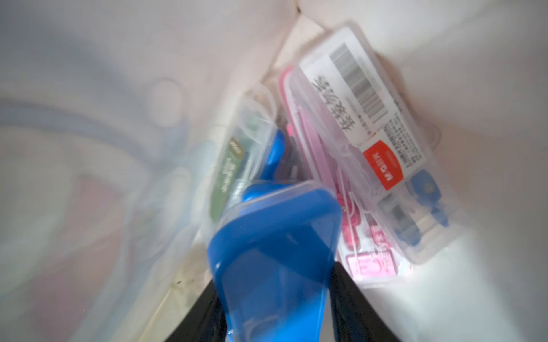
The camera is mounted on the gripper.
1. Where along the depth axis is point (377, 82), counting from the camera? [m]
It's about 0.106 m away.
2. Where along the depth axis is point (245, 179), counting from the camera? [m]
It's about 0.145 m away.
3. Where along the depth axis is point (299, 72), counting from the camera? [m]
It's about 0.115 m away.
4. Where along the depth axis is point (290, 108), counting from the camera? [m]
It's about 0.127 m away.
